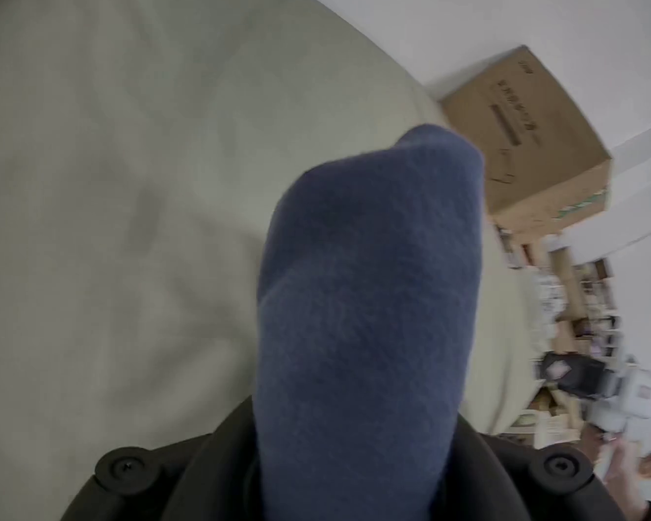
how far away is point <162, 96> from point <100, 260>
In centimetres, please.
17.7 cm
how far away is point <140, 422> from point <356, 70>
In centimetres, please.
71.5 cm
how far away is point <313, 40> from point <466, 115>
In centimetres, please.
78.2 cm
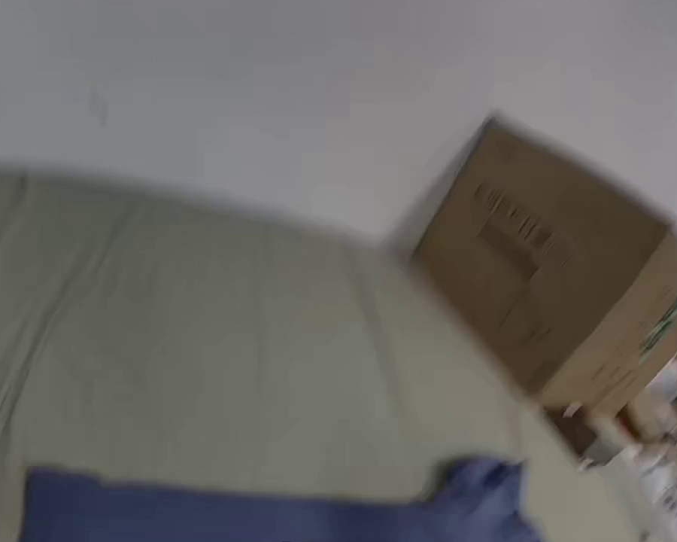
how far away is point <156, 432> from point <414, 269>
In centimetres, please.
85.2 cm
how far away is point <432, 528> from point <409, 437>
In centimetres, please.
14.1 cm
how far away is point <619, 382> from point <231, 9>
In centimetres, please.
126.9 cm
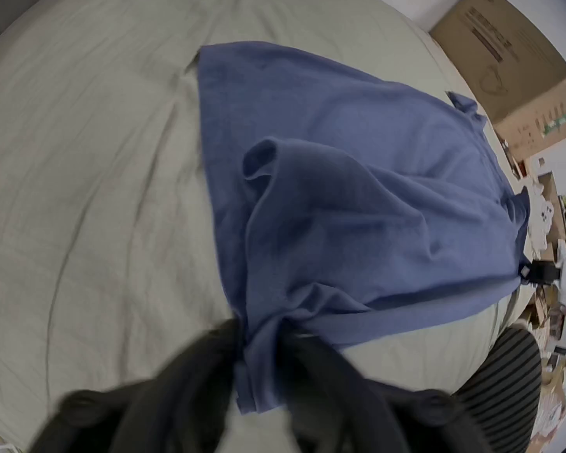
how far away is point <153, 190> from point <308, 120>
In centimetres, please.
11.5 cm
how far away is point <108, 134> from point <127, 260>
In centimetres, please.
8.3 cm
how far away is point <176, 121> from point <173, 168>
In centimetres, please.
3.5 cm
